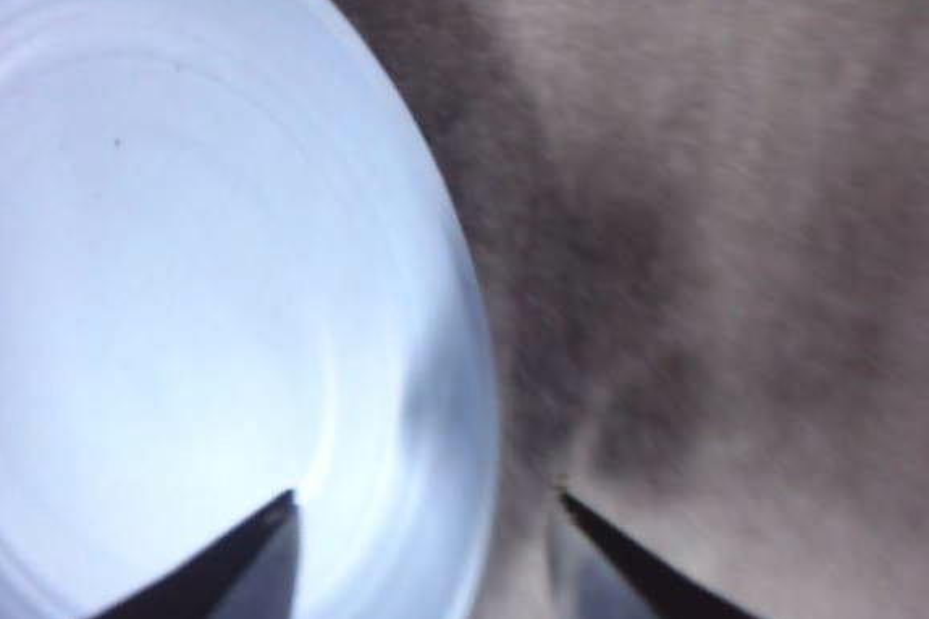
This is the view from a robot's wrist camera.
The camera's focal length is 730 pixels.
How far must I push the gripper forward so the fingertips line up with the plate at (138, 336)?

0.063 m

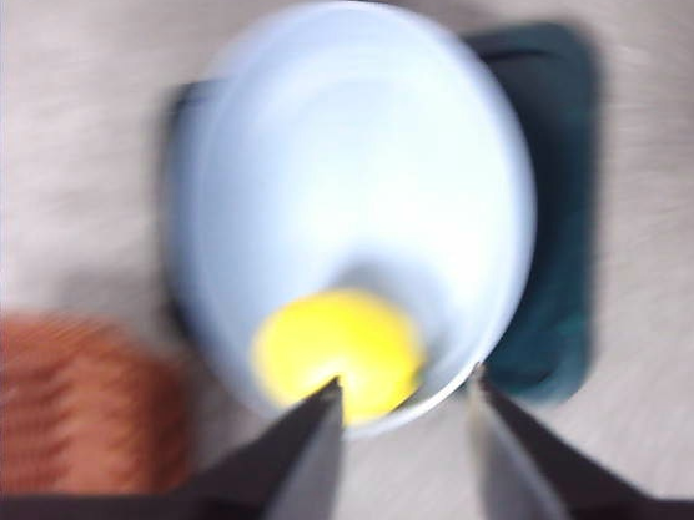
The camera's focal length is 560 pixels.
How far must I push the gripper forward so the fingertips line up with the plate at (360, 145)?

0.174 m

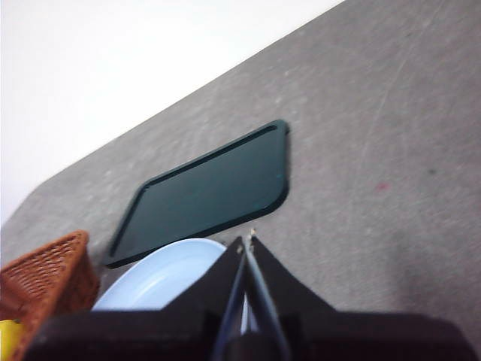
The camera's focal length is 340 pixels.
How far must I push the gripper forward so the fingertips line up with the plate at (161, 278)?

0.184 m

